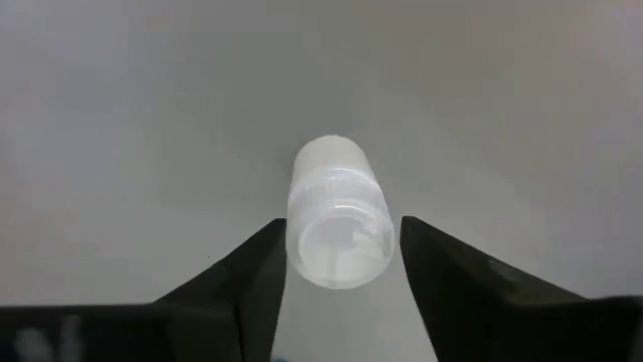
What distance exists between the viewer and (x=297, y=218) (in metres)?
0.099

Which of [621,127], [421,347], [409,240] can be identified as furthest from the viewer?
[421,347]

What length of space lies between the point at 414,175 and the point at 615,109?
0.317ft

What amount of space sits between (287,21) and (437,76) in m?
0.066

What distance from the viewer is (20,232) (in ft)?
0.517

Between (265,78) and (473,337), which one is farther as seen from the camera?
(265,78)

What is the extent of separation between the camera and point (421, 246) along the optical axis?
0.316 ft

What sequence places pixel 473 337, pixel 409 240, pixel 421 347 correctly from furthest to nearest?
pixel 421 347 → pixel 409 240 → pixel 473 337

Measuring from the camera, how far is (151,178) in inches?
5.91

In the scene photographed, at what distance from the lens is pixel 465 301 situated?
7.3 cm

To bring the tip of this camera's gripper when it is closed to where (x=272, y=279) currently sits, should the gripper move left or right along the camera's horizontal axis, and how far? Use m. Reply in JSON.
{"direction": "left", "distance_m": 0.024}

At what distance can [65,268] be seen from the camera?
0.550ft

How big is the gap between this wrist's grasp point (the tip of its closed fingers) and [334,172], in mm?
23

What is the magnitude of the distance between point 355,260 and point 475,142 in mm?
91

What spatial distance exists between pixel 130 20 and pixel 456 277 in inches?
5.59

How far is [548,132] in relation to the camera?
0.153m

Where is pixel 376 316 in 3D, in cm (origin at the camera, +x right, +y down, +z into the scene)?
(3.2, 8.0, 19.4)

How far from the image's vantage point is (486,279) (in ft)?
0.223

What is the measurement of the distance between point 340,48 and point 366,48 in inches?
0.42

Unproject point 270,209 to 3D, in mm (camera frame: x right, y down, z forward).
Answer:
(-25, 14, 161)

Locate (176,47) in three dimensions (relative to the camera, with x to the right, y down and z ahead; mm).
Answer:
(-58, -53, 128)

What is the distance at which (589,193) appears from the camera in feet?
0.551

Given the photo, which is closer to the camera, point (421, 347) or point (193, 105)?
point (193, 105)

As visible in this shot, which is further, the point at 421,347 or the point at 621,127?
the point at 421,347

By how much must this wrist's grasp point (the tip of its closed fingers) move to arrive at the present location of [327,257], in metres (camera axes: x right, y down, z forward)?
(-0.009, 0.004, -0.010)

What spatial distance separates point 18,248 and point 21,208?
2.4cm

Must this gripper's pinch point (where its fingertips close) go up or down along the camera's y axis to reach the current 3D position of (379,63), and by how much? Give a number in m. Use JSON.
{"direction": "up", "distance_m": 0.067}
